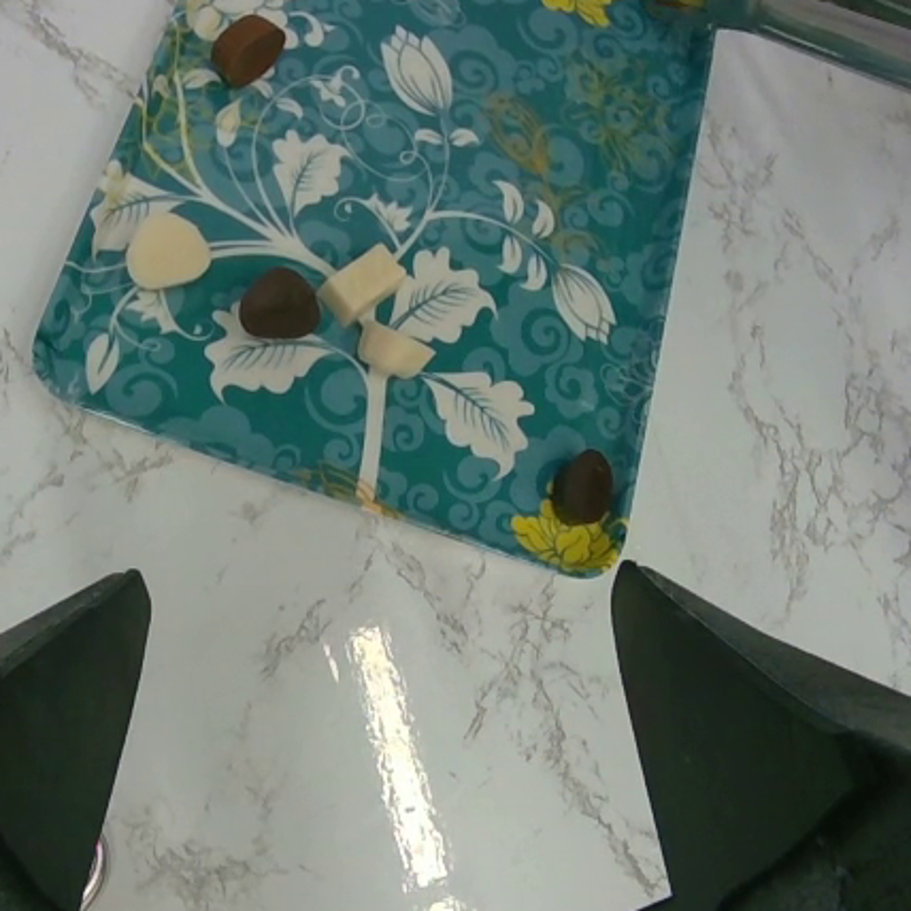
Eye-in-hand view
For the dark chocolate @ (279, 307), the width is 3.2 centimetres.
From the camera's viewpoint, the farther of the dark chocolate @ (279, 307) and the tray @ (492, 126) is the tray.
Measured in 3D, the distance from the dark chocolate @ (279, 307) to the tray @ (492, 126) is 16.4 centimetres.
